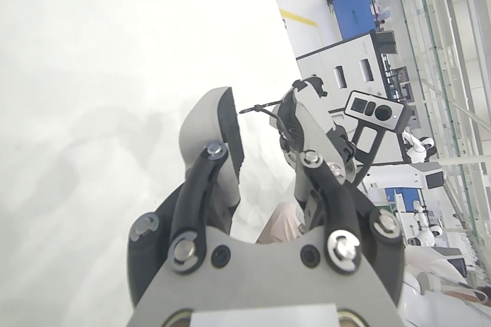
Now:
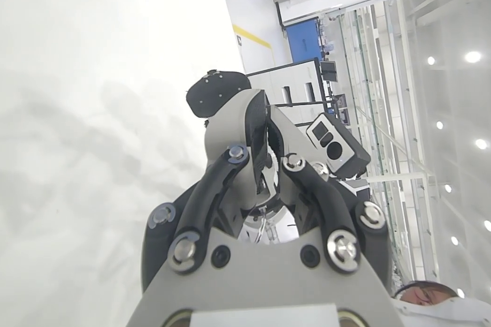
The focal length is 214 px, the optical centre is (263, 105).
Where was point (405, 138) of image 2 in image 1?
[490, 113]
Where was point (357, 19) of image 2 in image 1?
out of view
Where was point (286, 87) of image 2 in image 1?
[338, 67]
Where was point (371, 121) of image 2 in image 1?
[442, 95]
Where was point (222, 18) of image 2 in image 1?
[268, 3]
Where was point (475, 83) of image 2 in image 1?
out of view
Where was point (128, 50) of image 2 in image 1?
[186, 52]
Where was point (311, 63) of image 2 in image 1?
[367, 36]
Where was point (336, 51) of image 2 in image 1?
[394, 18]
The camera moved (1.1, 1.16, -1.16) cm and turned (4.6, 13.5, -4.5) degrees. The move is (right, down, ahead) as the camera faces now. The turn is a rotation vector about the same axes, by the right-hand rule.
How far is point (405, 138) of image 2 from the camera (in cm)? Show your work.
In image 1: (490, 113)
Lens distortion: too large to triangulate
Depth by eye ≈ 411.3 cm
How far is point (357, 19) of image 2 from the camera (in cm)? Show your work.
In image 1: out of view, so can't triangulate
Depth by eye ≈ 442.8 cm
